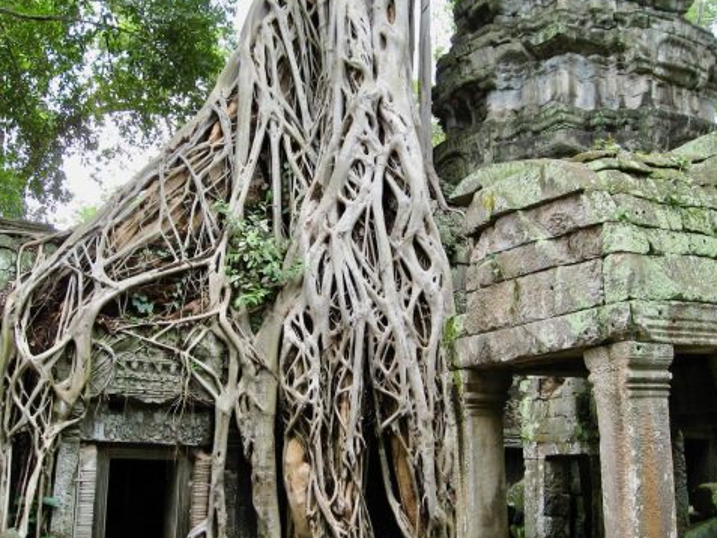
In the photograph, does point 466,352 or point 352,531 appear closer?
point 466,352

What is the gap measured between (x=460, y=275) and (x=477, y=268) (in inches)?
157

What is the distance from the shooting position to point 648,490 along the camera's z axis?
396 centimetres

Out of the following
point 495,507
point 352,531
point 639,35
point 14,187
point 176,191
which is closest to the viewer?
point 495,507

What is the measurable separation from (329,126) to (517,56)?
3418 millimetres

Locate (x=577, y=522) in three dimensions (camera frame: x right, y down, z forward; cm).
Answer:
(179, 207, 766)

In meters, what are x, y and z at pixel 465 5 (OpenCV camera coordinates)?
(1.35, -3.33, 11.84)

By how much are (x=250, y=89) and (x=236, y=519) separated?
12.6ft

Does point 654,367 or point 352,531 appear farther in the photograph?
point 352,531

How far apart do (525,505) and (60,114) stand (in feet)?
28.6

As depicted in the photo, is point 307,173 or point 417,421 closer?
point 417,421

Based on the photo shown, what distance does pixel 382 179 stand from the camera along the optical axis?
26.4 ft

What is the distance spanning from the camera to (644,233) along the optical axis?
13.9ft

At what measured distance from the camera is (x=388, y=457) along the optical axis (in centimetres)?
727

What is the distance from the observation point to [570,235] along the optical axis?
447 centimetres

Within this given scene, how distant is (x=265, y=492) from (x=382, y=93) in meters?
3.69

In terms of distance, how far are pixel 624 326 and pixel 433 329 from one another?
3.32 m

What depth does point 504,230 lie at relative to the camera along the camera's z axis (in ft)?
16.1

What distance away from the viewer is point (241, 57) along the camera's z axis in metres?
8.89

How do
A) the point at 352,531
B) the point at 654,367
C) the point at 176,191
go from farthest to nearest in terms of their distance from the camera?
the point at 176,191 → the point at 352,531 → the point at 654,367

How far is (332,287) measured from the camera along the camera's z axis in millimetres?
7550

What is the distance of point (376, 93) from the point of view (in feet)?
27.7

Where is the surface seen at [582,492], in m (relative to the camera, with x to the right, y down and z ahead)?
(1.84, 1.83, 7.70)
